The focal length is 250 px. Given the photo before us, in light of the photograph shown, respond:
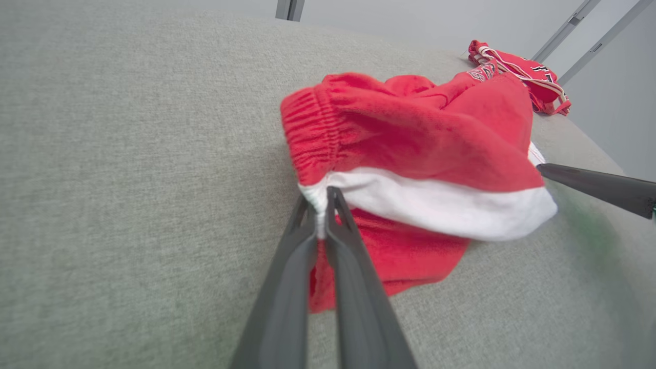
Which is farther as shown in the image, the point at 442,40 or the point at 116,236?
the point at 442,40

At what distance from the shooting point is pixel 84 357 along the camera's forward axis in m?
0.09

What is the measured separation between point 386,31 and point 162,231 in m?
0.78

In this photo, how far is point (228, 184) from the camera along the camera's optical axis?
0.458ft

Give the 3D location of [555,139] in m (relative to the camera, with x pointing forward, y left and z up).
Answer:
(0.343, -0.321, 0.051)

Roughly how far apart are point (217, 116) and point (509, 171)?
174 mm

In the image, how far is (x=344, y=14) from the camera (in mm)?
641

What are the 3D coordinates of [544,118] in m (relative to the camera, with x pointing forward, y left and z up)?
(0.383, -0.338, 0.090)

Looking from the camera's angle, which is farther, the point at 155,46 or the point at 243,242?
the point at 155,46

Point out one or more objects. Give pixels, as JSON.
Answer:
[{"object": "garment", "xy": [410, 143]}]

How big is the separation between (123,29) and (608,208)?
1.759 ft

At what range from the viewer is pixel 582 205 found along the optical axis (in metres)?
0.26

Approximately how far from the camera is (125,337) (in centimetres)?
9.2

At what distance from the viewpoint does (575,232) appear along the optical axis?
0.23 m

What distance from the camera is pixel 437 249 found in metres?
0.14

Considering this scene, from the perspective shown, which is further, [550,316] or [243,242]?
[550,316]

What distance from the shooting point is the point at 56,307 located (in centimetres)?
8.9

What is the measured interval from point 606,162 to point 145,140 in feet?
1.96
